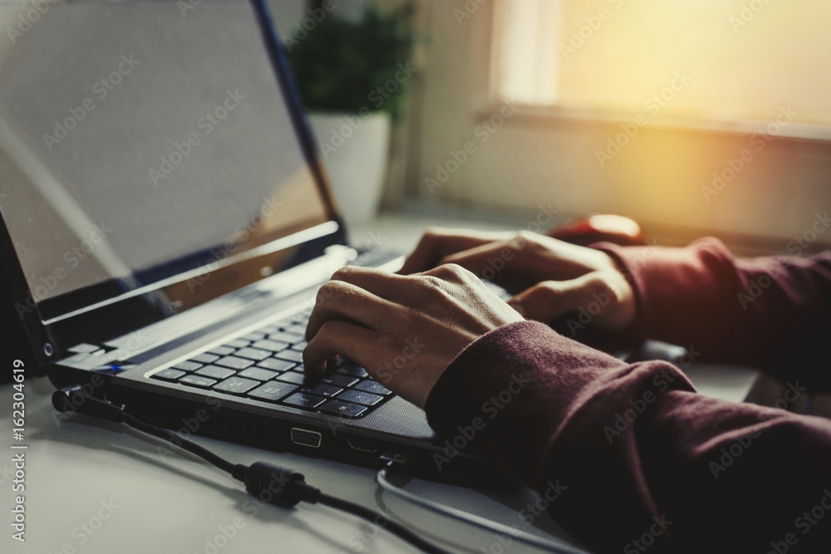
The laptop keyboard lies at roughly 576 millimeters from the camera.
